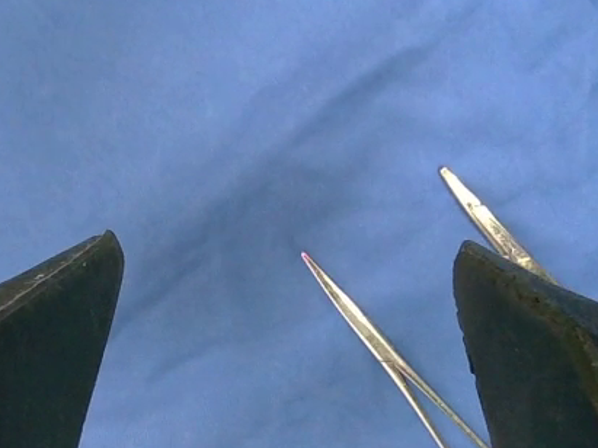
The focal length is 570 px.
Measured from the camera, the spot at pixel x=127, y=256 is 23.4 centimeters away.
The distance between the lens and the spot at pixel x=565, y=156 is 21.0 centimeters.
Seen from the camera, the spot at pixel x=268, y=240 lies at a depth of 22.8 centimeters.
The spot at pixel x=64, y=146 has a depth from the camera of 22.2 centimeters.
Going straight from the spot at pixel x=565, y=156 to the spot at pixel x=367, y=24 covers 8.8 centimeters.
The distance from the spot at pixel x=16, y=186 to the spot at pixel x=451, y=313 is 18.3 centimeters.
